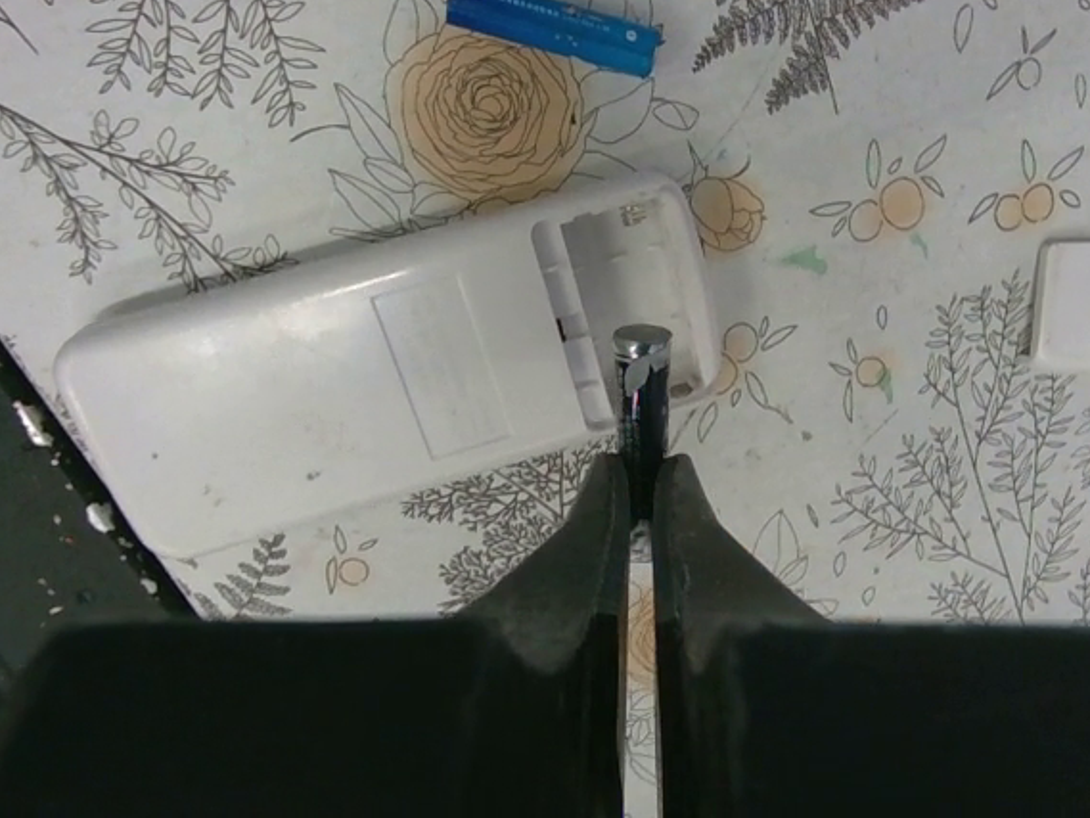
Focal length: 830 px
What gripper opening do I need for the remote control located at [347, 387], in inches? 2.1in
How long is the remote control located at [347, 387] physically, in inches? 5.2in
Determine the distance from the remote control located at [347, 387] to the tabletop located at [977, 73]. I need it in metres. 0.158m
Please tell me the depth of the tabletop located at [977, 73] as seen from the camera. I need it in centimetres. 19.2cm
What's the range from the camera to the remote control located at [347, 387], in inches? 6.7in
